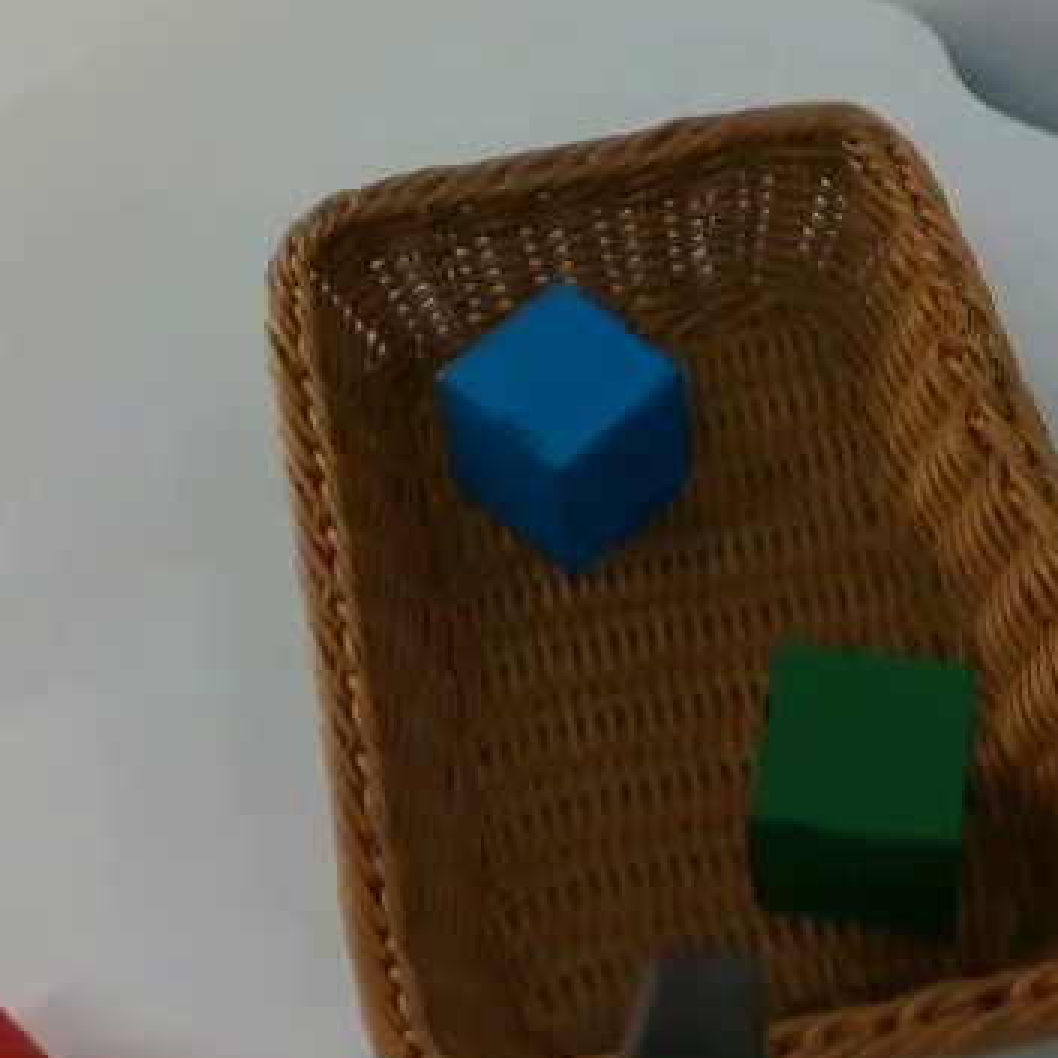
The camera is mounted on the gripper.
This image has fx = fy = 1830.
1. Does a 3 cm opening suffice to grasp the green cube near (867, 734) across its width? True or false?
False.
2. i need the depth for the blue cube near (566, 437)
48.9 cm.
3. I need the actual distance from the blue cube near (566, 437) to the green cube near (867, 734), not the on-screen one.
11.9 cm.
